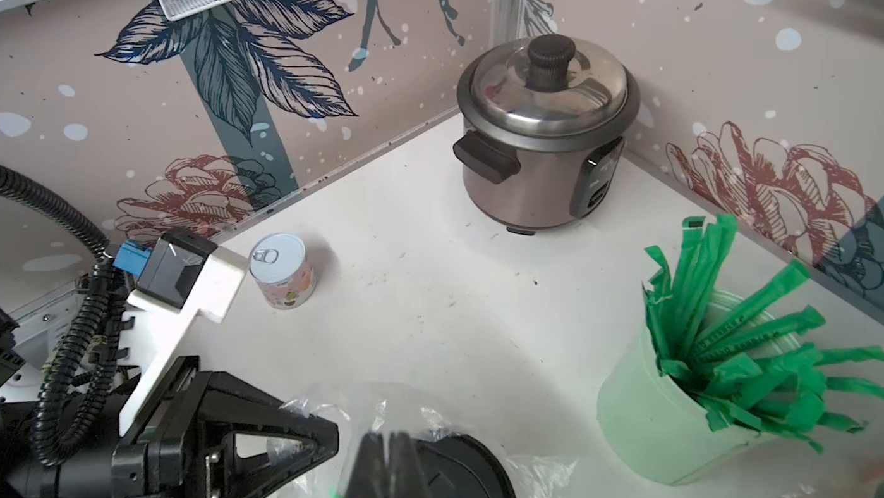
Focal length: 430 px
the white lid at column 277, row 257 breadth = 7.0 centimeters
